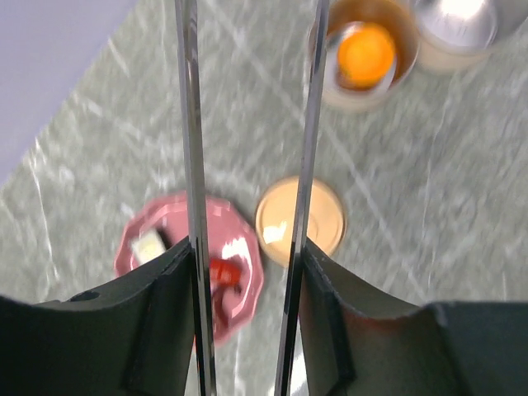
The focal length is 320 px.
Operator: Could you tell me the width of the orange round lid at 367,53?
Robot: 3 inches
Operator: distance from camera to the pink plate at 232,238?
Robot: 16 inches
